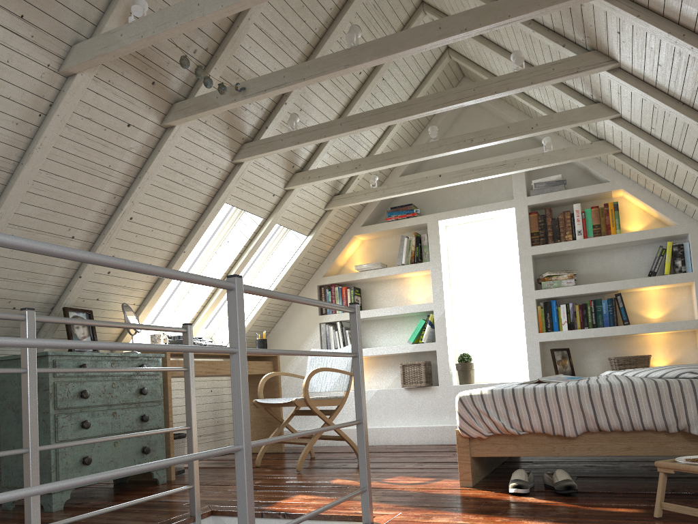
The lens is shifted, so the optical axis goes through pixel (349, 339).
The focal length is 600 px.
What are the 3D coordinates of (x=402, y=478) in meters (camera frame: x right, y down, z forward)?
(0.28, 0.73, 3.17)

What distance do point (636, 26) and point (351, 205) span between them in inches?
99.5

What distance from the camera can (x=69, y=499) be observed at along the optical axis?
318 centimetres

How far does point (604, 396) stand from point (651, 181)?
6.43 ft

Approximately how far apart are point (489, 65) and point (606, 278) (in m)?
1.75

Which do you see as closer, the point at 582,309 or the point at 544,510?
the point at 544,510

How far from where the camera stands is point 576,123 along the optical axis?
131 inches

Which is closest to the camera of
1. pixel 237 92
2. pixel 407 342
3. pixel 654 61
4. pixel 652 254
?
pixel 654 61

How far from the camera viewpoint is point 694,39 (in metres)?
2.08

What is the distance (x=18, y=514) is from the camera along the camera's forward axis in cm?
283

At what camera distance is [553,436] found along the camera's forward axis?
8.79 feet

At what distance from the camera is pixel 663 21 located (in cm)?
212

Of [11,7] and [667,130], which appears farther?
[667,130]

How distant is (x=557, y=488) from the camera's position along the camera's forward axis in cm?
252

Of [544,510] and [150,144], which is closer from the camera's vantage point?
[544,510]

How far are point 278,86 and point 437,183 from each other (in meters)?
1.82

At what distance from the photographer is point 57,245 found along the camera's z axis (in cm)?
108

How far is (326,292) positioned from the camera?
5250 millimetres

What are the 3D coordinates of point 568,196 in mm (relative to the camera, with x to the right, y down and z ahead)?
(1617, -1052, 4409)

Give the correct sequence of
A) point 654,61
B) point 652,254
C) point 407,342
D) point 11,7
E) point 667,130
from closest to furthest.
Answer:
point 11,7
point 654,61
point 667,130
point 652,254
point 407,342

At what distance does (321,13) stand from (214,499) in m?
2.63

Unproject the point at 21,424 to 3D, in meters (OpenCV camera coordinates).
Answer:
(-1.62, 0.41, 2.96)

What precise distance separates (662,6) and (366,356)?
3.42m
